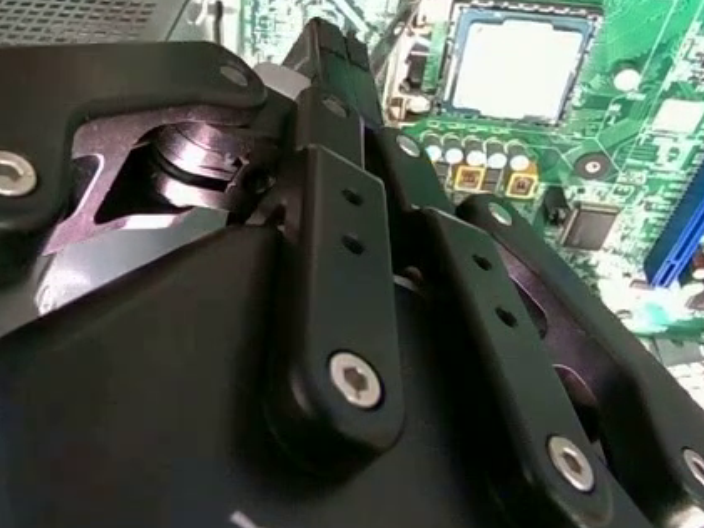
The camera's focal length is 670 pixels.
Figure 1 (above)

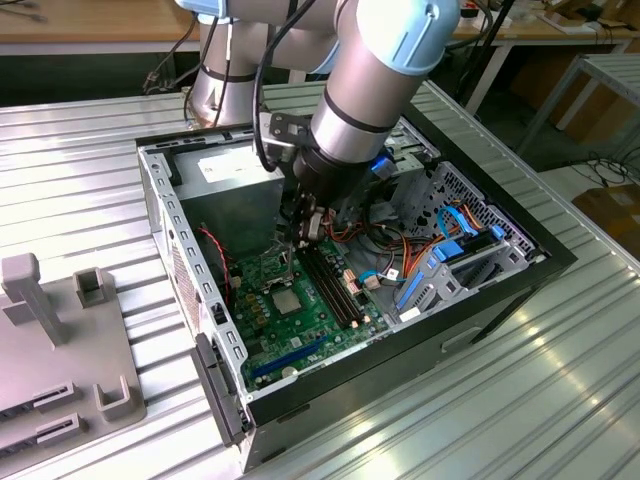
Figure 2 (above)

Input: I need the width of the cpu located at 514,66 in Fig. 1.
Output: 0.040 m
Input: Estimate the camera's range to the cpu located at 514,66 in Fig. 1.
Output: 0.204 m
